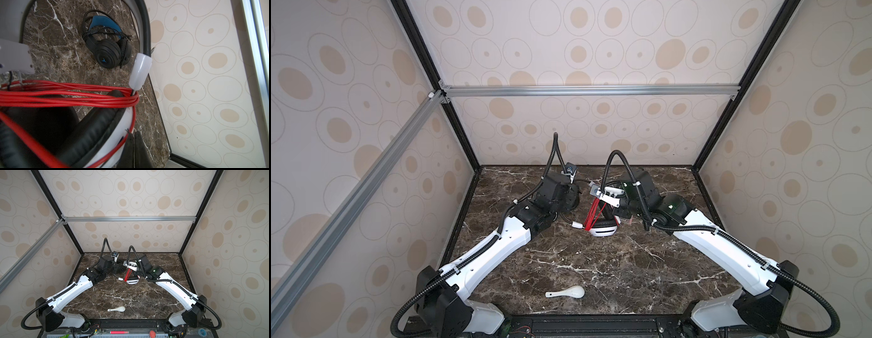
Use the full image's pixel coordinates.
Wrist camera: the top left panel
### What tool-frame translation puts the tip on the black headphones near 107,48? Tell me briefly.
8.3 cm left, 4.4 cm up and 26.1 cm forward to get there.

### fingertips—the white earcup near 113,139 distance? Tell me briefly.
1.9 cm.

